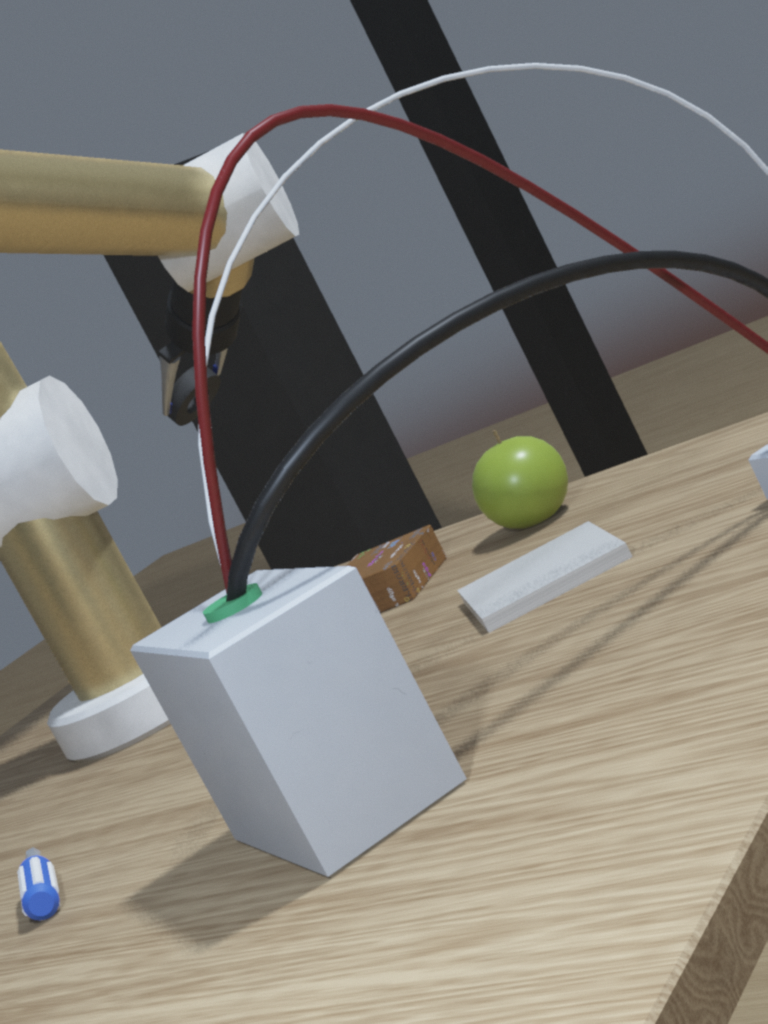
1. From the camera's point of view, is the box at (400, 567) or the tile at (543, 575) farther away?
The box
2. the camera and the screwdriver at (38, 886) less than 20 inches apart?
Nope
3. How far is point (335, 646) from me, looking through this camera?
Around 27 inches
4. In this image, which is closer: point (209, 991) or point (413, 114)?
Point (209, 991)
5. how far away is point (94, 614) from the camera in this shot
Around 44 inches
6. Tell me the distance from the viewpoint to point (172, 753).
Around 40 inches
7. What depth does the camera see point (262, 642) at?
Around 27 inches
